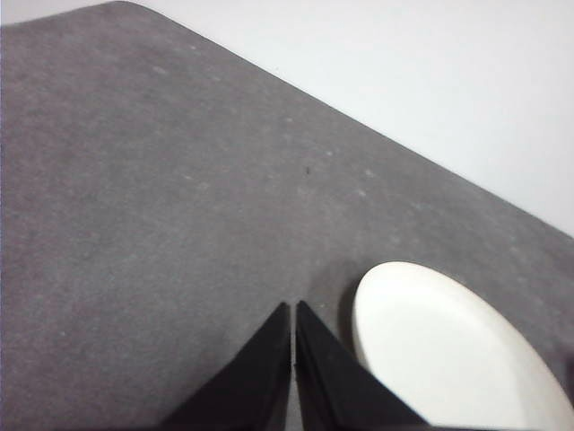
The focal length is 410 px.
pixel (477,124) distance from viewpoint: 72 cm
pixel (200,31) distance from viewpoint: 67 cm
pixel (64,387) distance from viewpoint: 19 cm
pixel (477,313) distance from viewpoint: 39 cm
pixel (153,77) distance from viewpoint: 47 cm
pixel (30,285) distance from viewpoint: 22 cm
